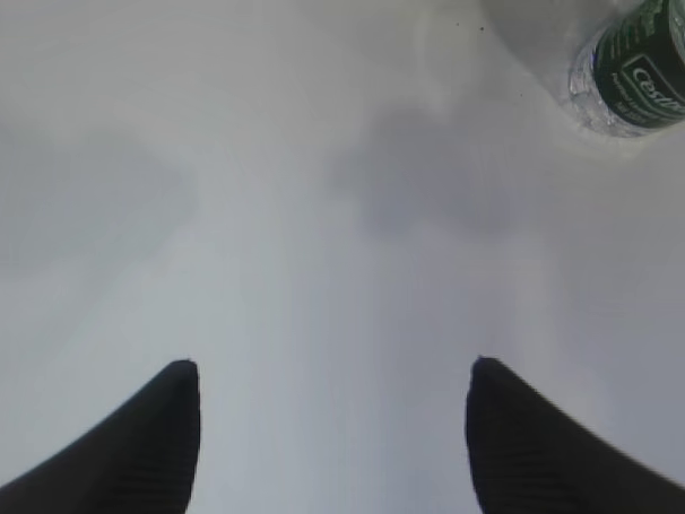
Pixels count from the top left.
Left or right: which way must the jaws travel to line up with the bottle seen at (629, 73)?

right

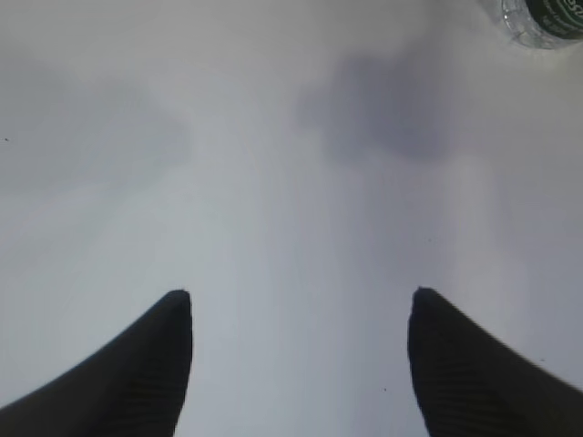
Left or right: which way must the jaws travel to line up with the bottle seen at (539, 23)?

right

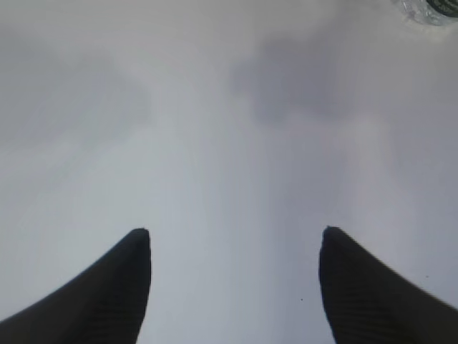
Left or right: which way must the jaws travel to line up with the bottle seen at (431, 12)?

right

